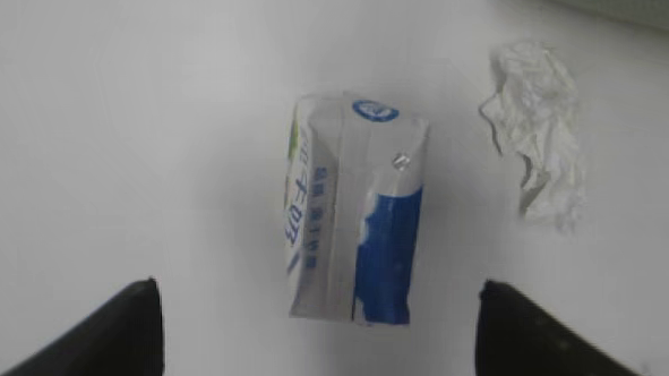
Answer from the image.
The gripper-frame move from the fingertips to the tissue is 4 inches right, 1 inch up and 5 inches forward.
